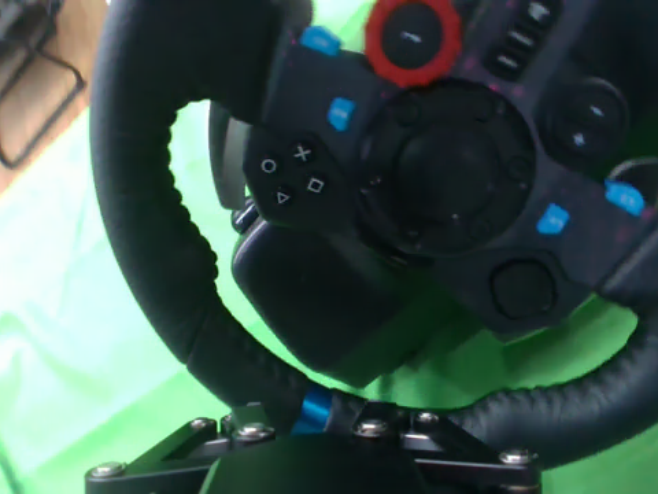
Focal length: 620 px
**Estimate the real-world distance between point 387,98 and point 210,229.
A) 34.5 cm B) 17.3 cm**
A

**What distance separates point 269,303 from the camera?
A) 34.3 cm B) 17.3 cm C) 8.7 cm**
A

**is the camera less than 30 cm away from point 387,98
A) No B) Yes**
B

